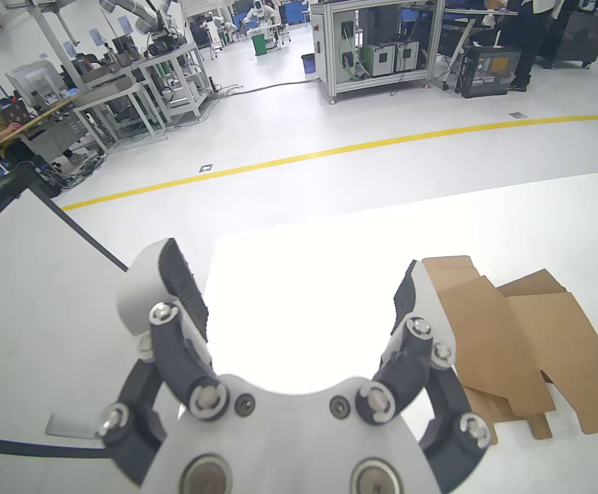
Quick check: how far is the point at [481, 105] from the carton located at [505, 337]?
Options: 2ft | 18ft | 9ft | 5ft
9ft
Quick check: how far is the point at [185, 182] from the point at [261, 191]?
Options: 2ft | 3ft
3ft
Quick check: how far is the point at [372, 333] from the point at [227, 176]?
Options: 4ft | 6ft | 2ft
6ft
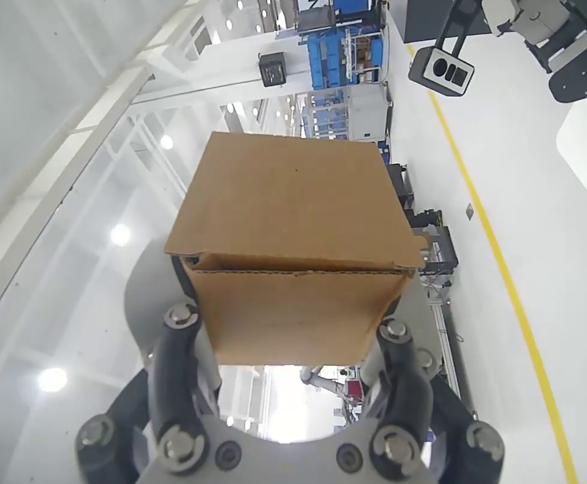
Quick check: how far is the point at [552, 164] from the point at [25, 207]?
Options: 11ft | 37ft | 21ft
21ft
Quick check: how far is the point at [169, 104] from the point at [81, 234]?
Options: 13ft | 28ft
13ft
Quick check: how far is the point at [549, 333] from the point at [320, 119]?
Options: 6ft | 11ft | 36ft | 20ft
20ft
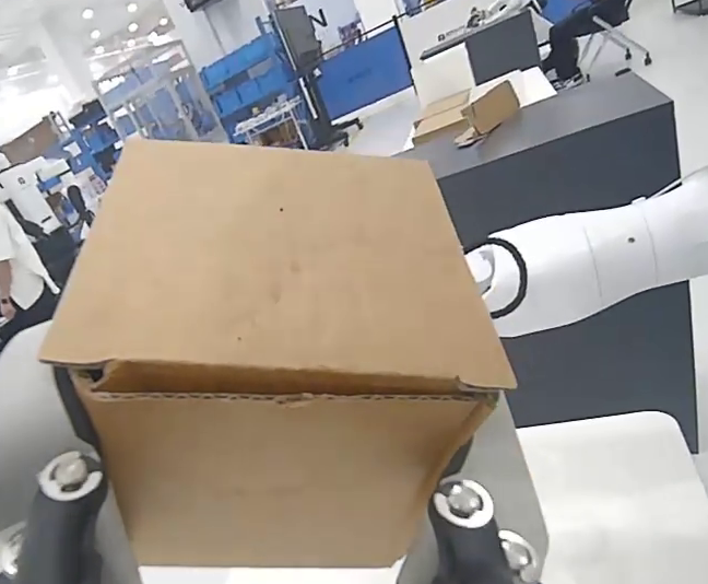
Quick check: how far is the point at [322, 3] from the carton located at [272, 331]?
Options: 77ft | 46ft | 28ft | 17ft
28ft
Quick check: how far is the point at [424, 452] from the point at [705, 529]?
Options: 6ft | 2ft | 3ft
2ft
Quick check: how far is the point at [674, 264] from the point at [139, 44]?
Options: 19ft | 29ft
29ft
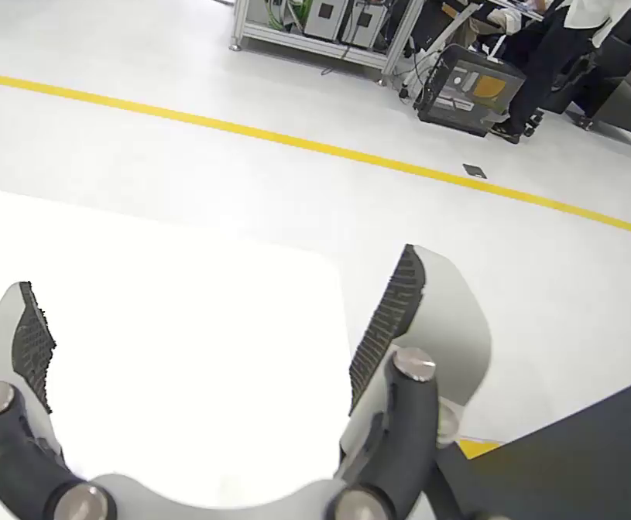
Quick check: how far is the point at [169, 364] from the point at [104, 135]?
Options: 2ft | 1ft | 5ft
5ft
Quick check: how far is the point at [615, 157] from the point at [296, 11]?
Options: 9ft | 6ft
9ft
Quick check: how far is the point at [367, 274] from the point at [227, 77]?
Options: 5ft | 11ft
5ft
